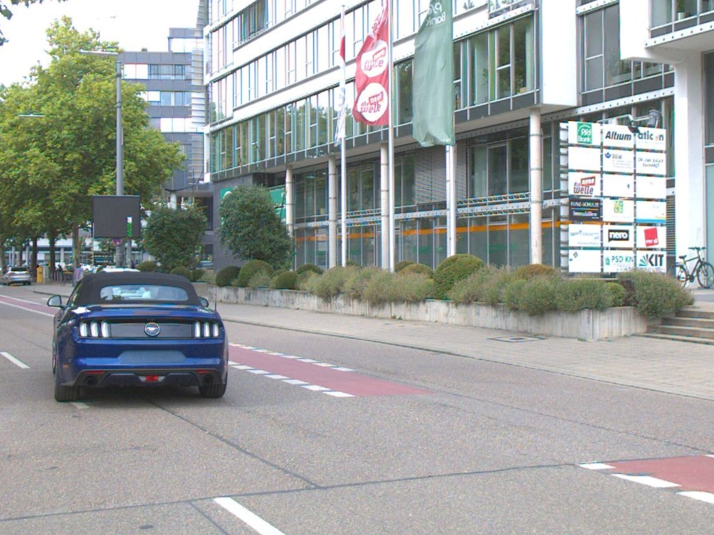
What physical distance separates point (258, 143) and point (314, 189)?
5310 mm

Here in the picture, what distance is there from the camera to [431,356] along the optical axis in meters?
17.7

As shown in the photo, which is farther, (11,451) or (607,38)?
(607,38)

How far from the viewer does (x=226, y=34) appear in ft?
205

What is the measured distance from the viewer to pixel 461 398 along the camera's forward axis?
11976mm

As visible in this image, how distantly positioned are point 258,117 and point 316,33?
27.0ft

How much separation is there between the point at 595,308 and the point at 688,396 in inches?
277

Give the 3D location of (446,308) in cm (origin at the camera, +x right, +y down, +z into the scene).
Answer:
(216, 95, 2439)

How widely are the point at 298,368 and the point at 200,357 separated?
5.52 metres

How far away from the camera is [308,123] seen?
167 ft

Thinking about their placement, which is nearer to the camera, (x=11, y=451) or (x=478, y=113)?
(x=11, y=451)

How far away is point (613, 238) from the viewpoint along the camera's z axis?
20740mm

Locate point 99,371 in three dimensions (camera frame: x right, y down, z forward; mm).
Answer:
(-2554, 986, 9845)

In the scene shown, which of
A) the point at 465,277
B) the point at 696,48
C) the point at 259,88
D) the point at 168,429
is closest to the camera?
the point at 168,429

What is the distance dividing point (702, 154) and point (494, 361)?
1601 centimetres

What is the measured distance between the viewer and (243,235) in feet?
125

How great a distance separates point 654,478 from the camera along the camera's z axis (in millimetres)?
7369

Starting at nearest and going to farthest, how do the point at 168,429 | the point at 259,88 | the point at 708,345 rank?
the point at 168,429 → the point at 708,345 → the point at 259,88

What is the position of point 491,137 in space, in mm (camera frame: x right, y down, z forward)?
(5358, -4937, 39911)

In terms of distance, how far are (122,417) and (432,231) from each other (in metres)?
34.6

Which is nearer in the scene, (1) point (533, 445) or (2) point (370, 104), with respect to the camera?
(1) point (533, 445)

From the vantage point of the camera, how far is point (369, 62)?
3003 centimetres

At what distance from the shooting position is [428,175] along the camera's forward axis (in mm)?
43962
